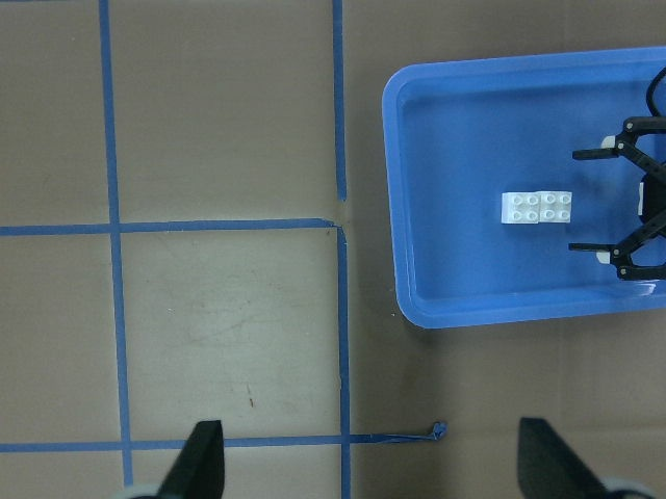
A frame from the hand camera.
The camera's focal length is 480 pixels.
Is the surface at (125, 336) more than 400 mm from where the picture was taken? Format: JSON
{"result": true}
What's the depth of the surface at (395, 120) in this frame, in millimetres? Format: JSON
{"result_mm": 476}
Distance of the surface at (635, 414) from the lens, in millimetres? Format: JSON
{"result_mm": 535}
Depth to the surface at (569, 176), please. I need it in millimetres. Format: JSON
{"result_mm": 515}
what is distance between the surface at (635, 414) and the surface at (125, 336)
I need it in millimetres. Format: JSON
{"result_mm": 567}
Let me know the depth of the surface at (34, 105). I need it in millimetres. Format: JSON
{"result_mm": 500}
